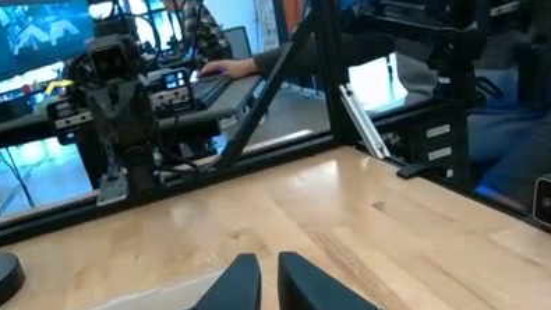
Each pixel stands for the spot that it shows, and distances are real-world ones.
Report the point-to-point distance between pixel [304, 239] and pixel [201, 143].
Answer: Around 639 mm
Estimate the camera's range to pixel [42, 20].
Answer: Around 1354 mm
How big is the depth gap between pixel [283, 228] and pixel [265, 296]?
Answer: Around 136 mm
